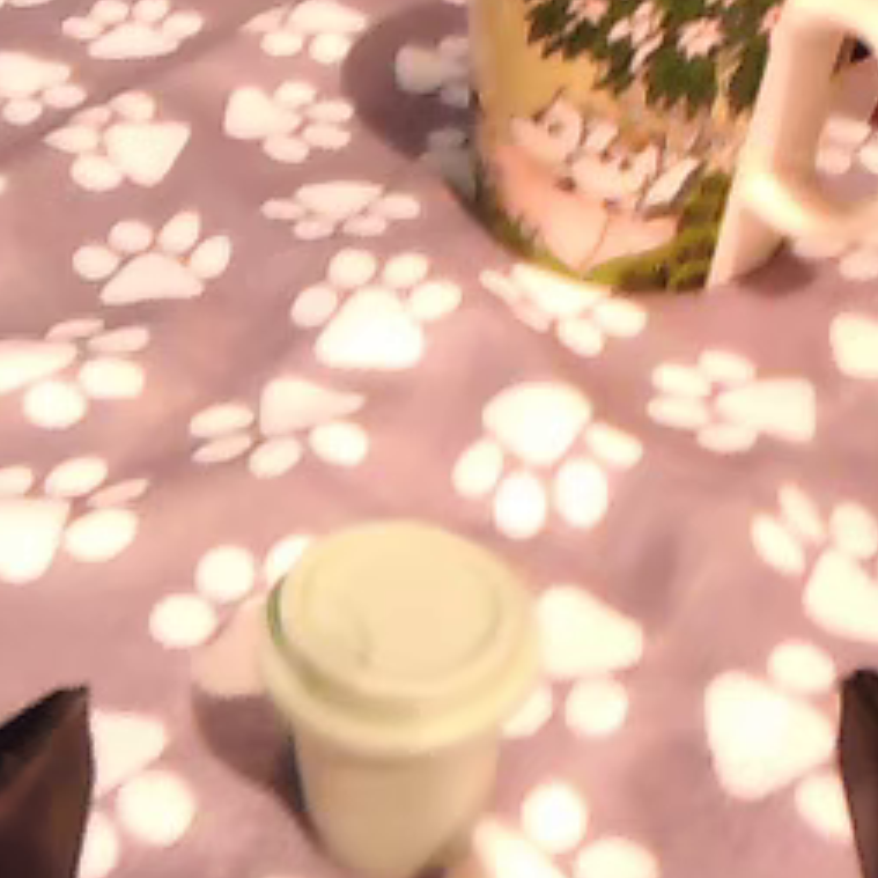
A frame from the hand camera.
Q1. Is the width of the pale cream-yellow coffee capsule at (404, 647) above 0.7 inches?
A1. Yes.

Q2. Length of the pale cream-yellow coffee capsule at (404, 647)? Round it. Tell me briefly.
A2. Around 2 inches, longest side.

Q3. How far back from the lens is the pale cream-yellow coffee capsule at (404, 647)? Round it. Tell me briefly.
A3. Estimated at 8 inches.

